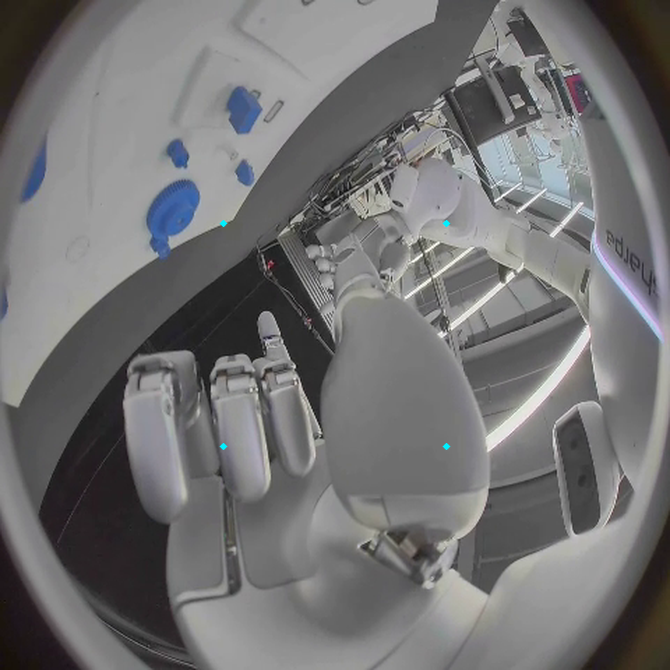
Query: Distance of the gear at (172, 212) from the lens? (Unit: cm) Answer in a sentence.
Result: The distance from the camera to the gear at (172, 212) is 13.0 cm.
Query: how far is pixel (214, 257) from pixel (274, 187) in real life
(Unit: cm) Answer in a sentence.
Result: Taking depth into account, pixel (274, 187) and pixel (214, 257) are 19.5 cm apart.
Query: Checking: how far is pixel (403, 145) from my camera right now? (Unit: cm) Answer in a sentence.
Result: From the viewpoint of this photo, pixel (403, 145) is 61.8 cm away.
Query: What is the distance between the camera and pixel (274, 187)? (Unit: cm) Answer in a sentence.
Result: Measured from the camera, pixel (274, 187) is 32.8 cm away.
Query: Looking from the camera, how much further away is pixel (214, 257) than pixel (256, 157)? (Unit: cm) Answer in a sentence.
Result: The depth of pixel (214, 257) exceeds that of pixel (256, 157) by 19.5 cm.
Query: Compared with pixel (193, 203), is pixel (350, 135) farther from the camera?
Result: yes
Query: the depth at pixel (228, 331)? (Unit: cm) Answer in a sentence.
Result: The picture puts pixel (228, 331) at a depth of 80.1 cm.
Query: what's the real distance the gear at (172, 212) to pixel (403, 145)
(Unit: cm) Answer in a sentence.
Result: The vector from the gear at (172, 212) to pixel (403, 145) has a length of 88.1 cm.
